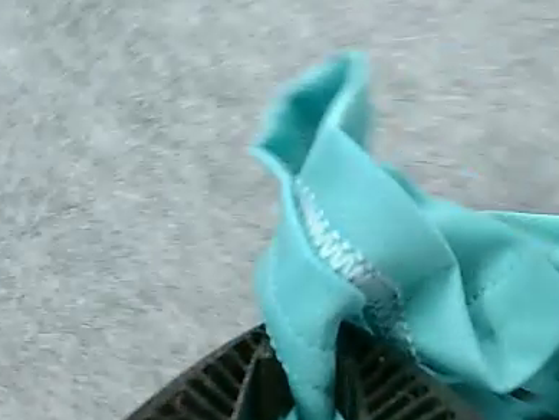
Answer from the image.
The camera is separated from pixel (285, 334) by 0.12 m.
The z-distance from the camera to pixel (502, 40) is 0.26 m.
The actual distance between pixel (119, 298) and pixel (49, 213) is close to 0.05 m.
